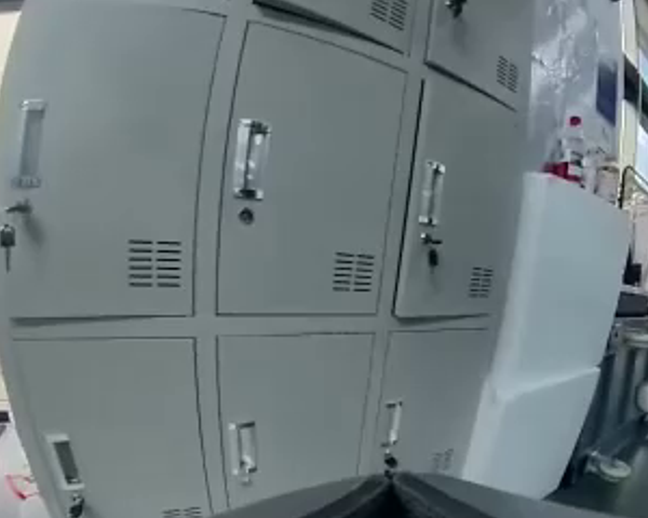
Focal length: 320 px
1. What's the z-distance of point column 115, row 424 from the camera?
Approximately 0.413m
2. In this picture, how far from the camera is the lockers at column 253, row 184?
Approximately 0.457m
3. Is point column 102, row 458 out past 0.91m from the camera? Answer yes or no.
No
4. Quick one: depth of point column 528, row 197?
Approximately 0.630m
